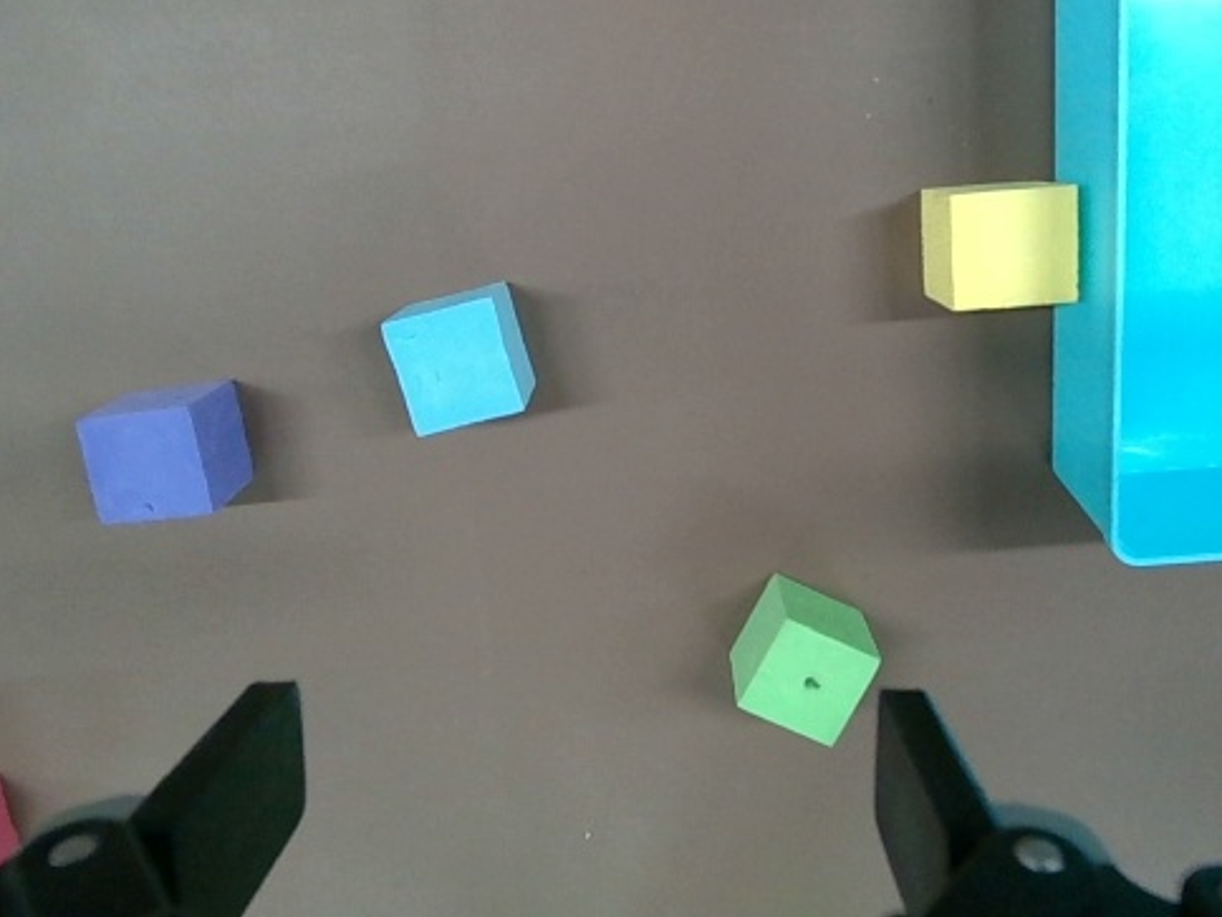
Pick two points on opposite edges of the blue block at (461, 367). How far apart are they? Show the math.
Actual size ≈ 6.5 cm
Edges: (442, 299), (477, 420)
Size in the image = √((477 − 442)² + (420 − 299)²) = 126 px
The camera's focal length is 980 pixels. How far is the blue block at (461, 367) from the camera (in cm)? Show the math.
Distance = focal length × actual size ÷ size in the image = 980 × 6.5 ÷ 126 = 50.6 cm
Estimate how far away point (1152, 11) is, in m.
0.520
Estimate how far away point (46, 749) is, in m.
0.612
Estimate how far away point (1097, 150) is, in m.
0.471
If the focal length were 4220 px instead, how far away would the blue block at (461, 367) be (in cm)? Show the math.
Distance = focal length × actual size ÷ size in the image = 4220 × 6.5 ÷ 126 = 217.7 cm
